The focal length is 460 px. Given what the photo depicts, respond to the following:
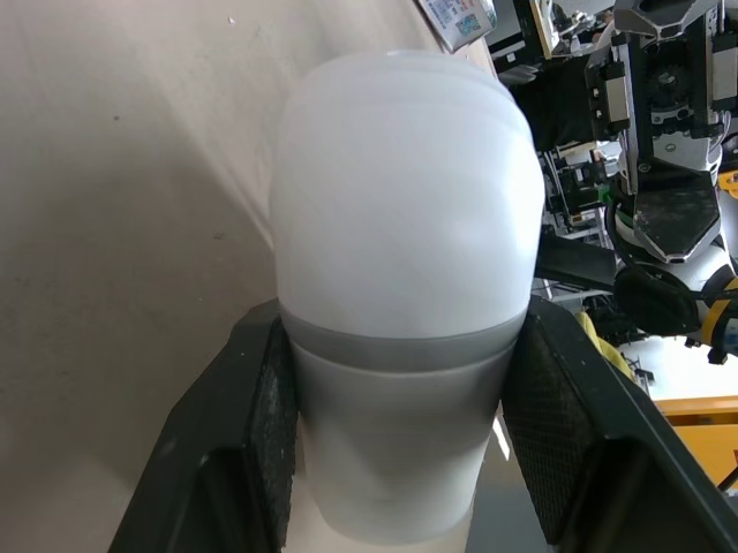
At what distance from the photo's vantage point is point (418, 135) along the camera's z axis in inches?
2.58

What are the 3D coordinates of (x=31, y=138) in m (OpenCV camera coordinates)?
(-0.059, -0.024, 0.078)

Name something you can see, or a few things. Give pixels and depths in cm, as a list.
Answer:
- soap case (405, 196): 6.4 cm

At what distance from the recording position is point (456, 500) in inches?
3.68

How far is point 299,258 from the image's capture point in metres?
0.07

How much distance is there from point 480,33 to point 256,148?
0.26 m

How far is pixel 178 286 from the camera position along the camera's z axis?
0.307 feet

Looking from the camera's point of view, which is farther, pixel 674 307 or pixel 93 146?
pixel 674 307

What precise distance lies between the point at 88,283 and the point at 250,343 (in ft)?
0.10

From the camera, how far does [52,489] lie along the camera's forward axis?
0.225ft

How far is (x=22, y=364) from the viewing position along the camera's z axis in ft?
0.23

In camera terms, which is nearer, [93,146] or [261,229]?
[93,146]

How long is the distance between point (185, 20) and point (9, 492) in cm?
11.0

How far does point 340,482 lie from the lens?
0.09 m

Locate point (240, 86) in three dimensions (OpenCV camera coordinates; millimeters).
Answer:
(-36, -54, 127)

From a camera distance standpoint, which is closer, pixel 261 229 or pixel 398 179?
pixel 398 179

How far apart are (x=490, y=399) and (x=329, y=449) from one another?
32 mm

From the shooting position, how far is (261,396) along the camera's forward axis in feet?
0.21
